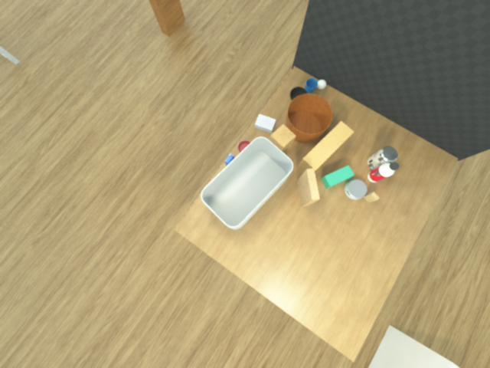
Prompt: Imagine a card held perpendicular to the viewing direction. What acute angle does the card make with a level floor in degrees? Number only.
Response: 13

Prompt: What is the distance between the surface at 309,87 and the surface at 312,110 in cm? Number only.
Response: 10.0

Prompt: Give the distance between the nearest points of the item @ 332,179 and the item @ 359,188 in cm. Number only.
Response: 1.2

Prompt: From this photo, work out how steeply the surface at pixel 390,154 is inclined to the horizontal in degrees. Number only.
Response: 0

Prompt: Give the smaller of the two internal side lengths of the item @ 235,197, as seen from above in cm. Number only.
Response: 18.5

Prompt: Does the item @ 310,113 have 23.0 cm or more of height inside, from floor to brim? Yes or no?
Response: no

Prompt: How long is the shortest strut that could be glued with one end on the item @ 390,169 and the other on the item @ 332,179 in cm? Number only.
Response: 8.3

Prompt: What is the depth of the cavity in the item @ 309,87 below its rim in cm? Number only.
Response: 5.5

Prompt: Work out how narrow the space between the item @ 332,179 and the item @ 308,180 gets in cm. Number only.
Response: 7.7

